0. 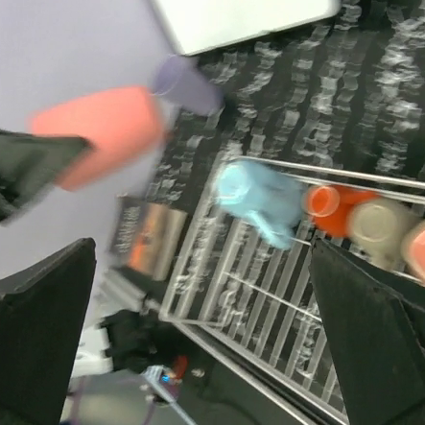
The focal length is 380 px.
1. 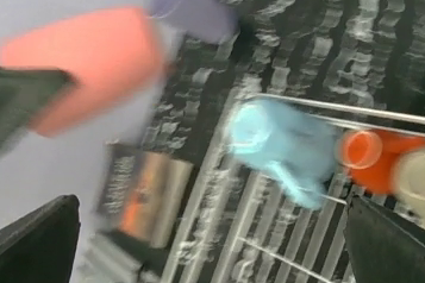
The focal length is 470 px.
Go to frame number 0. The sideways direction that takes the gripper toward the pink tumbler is left.
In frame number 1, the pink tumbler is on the left.
